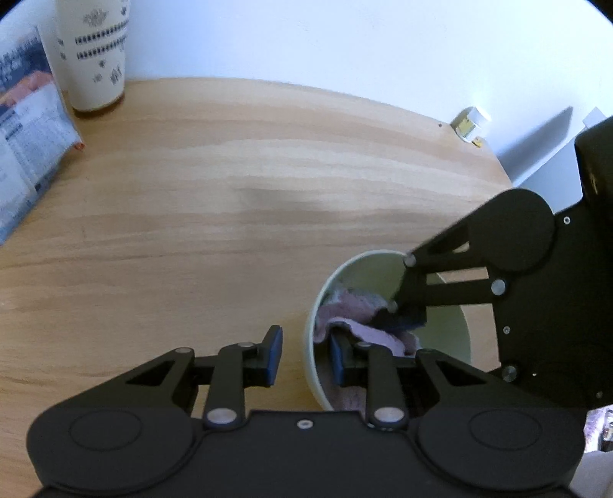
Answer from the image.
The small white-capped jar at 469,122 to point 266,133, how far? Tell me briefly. ~38.5 centimetres
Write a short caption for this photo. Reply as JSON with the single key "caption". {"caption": "A black gripper reaches toward a crumpled pale purple cloth on a wooden table"}
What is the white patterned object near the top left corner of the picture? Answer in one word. Cup
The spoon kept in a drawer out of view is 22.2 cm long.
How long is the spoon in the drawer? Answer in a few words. 22.2 cm
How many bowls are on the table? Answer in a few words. One bowl
